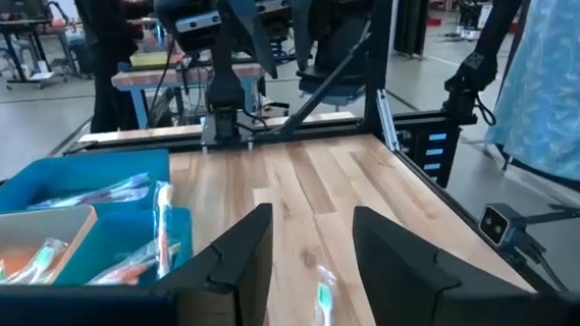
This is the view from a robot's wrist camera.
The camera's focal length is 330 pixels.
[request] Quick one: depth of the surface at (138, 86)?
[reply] approximately 1.7 meters
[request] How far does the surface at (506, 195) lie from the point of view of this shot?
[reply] approximately 2.2 meters
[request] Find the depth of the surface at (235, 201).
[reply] approximately 0.6 meters
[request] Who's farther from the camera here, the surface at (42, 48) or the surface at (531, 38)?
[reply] the surface at (42, 48)
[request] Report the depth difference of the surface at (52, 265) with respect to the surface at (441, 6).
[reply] approximately -5.5 meters
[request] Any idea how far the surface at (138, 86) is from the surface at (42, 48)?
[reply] approximately 4.8 meters
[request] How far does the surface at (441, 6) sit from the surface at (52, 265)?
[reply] approximately 6.9 meters
